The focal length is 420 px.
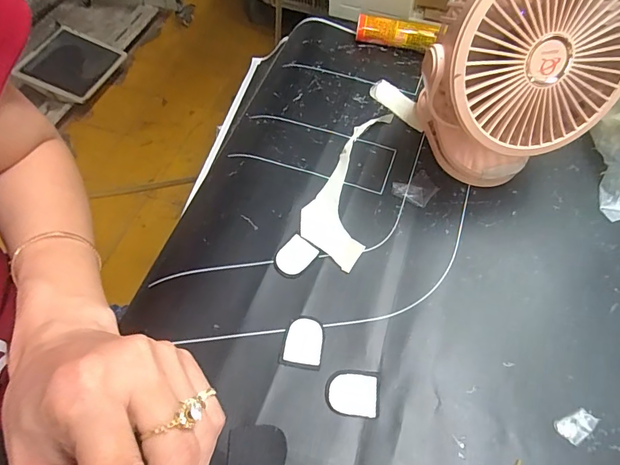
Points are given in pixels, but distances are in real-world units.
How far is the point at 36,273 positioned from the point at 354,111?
282 millimetres

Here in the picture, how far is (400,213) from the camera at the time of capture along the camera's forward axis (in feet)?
1.104

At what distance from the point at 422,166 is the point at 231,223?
0.170m

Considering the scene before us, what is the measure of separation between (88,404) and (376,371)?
0.568 feet

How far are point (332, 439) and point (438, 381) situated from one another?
77mm

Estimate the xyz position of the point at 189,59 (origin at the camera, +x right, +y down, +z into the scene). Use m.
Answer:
(-0.405, -0.593, 1.436)

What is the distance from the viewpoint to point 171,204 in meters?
1.207

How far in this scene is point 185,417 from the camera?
0.545ft

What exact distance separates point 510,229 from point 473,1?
0.572 feet

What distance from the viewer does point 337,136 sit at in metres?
0.378

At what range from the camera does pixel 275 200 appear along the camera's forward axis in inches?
13.54

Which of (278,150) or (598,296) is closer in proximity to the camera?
(598,296)

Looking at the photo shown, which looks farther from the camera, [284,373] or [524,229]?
[524,229]

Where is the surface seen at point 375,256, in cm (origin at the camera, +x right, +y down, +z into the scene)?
(5.1, 1.8, 31.9)

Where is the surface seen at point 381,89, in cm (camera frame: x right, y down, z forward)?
(7.1, -14.1, 40.4)

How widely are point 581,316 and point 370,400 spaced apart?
16.4 cm

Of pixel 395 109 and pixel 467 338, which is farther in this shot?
pixel 395 109

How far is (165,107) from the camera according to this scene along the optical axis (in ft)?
4.555

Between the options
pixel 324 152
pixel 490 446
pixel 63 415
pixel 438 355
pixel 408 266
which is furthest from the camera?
pixel 324 152

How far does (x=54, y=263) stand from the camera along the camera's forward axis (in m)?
0.261

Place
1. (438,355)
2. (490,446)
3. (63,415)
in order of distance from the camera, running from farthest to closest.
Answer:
(438,355)
(490,446)
(63,415)

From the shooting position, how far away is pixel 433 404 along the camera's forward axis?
26.2cm

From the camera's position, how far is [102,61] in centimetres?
134.5
